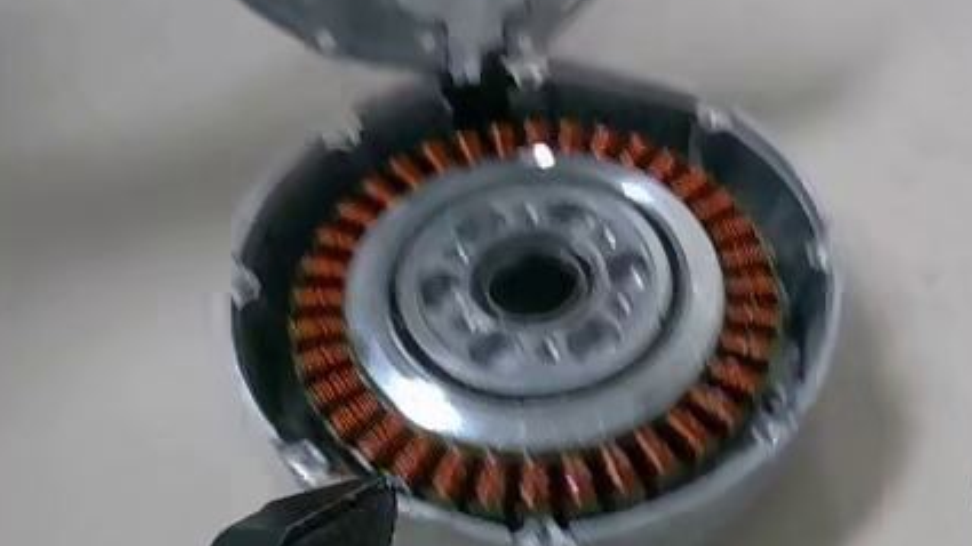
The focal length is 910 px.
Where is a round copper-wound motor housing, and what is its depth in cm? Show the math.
Location: (579, 419)
Endpoints: (238, 249), (810, 405)
Apparent size = √((810 − 238)² + (405 − 249)²) = 593 px
Real size ≈ 9.3 cm
Depth = focal length × real size / apparent size = 910 × 9.3 / 593 = 14.3 cm
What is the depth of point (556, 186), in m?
0.156
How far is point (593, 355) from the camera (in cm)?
14.0
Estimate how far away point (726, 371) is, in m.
0.139
